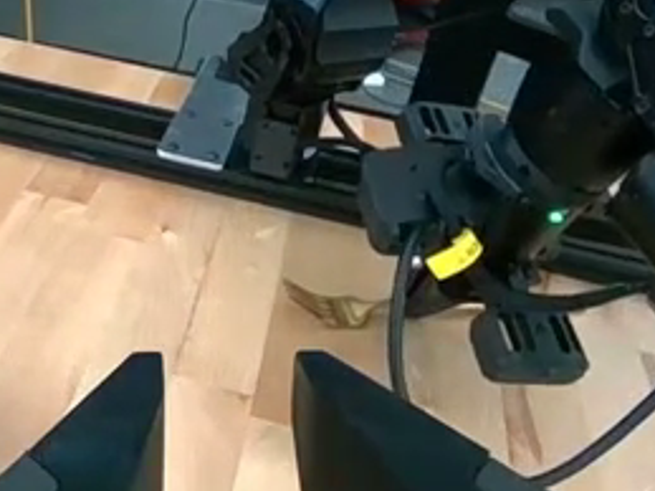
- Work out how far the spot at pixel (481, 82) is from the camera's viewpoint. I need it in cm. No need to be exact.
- I'd say 97 cm.
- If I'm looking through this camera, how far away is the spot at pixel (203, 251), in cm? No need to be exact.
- About 55 cm.
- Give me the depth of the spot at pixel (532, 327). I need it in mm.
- It's about 426 mm away.
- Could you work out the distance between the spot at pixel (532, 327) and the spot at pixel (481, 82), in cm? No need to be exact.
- They're about 59 cm apart.
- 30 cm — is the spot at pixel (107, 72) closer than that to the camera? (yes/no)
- no
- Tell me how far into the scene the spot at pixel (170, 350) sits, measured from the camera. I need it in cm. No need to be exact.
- It's about 47 cm away.
